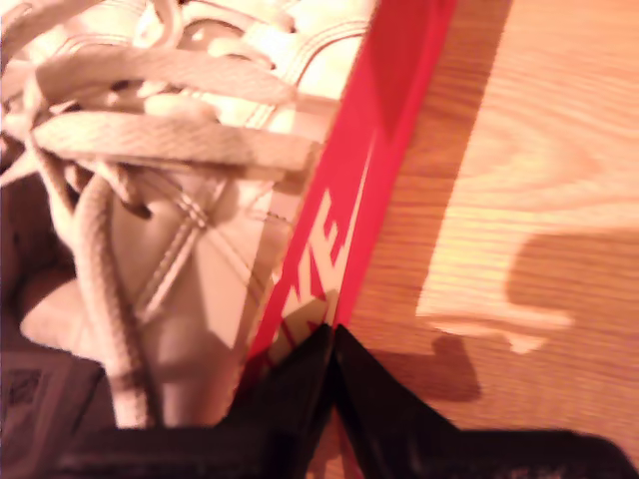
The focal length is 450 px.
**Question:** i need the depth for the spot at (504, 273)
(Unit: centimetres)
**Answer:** about 16.4 centimetres

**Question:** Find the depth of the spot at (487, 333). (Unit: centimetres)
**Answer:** about 16.0 centimetres

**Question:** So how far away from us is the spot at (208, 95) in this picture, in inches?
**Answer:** about 6.9 inches

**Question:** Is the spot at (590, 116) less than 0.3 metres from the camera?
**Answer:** yes

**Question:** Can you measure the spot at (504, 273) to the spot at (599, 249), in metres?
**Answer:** about 0.033 metres

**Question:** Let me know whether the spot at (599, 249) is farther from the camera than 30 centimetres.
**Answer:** no

